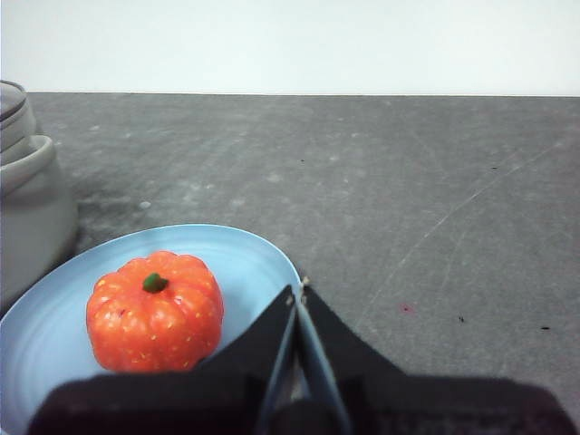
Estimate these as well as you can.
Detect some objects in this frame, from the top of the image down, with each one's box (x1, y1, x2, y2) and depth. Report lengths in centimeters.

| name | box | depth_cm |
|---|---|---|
| gray ceramic pot | [0, 82, 77, 314] | 29.7 |
| light blue plate | [0, 224, 300, 435] | 28.0 |
| orange pumpkin | [86, 251, 224, 372] | 22.9 |

